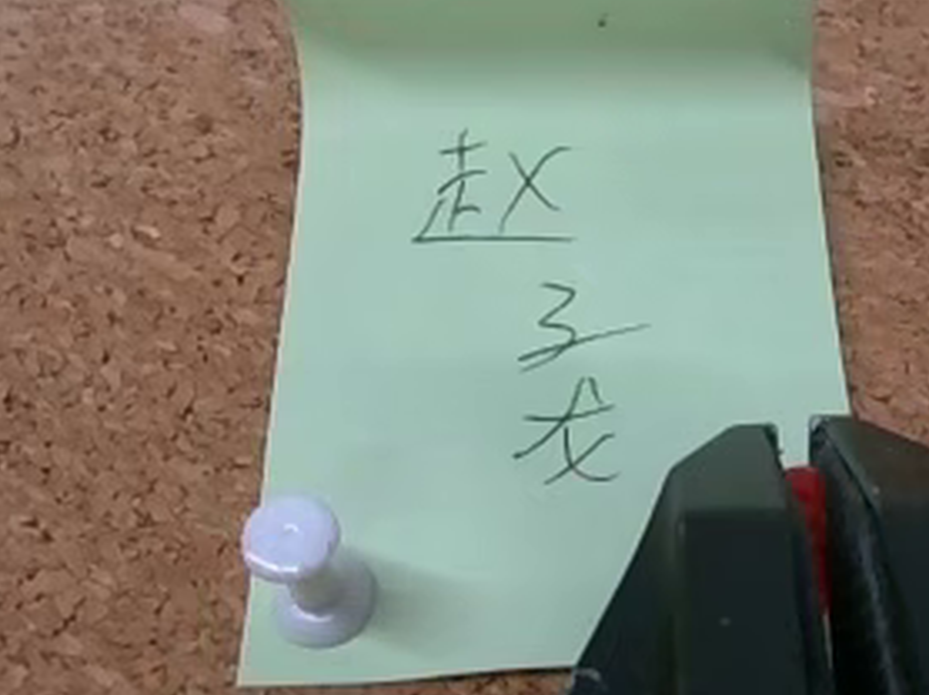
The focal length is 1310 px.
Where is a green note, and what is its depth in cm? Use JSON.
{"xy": [563, 232], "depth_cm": 12.7}
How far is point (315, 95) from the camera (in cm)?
13.5
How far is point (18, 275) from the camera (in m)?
0.119
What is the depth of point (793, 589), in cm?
7.5
